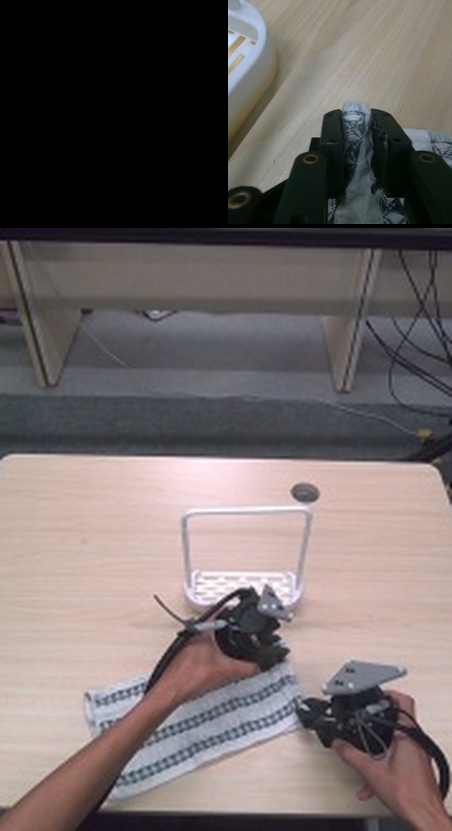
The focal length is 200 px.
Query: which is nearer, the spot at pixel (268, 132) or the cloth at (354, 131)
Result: cloth at (354, 131)
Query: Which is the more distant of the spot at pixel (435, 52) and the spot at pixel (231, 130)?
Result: spot at pixel (435, 52)
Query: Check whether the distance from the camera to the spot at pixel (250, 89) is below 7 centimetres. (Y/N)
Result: N
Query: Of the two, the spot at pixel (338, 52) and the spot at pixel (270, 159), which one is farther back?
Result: spot at pixel (338, 52)
